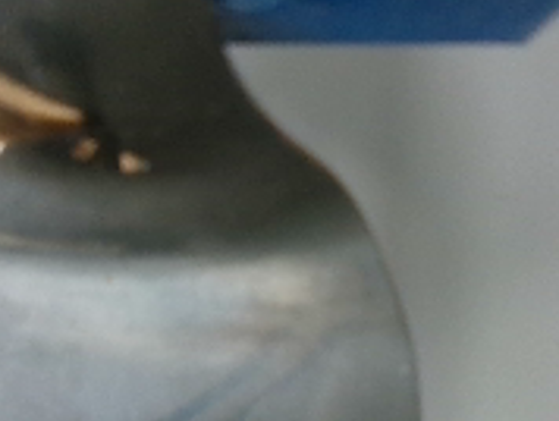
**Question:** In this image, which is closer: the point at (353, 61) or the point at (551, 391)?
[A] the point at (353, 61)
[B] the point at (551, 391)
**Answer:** A

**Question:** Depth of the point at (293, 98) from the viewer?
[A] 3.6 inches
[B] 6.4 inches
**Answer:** B

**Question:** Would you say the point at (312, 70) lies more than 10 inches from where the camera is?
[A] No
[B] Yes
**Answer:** A

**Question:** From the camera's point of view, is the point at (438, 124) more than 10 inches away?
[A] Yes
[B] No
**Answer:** B

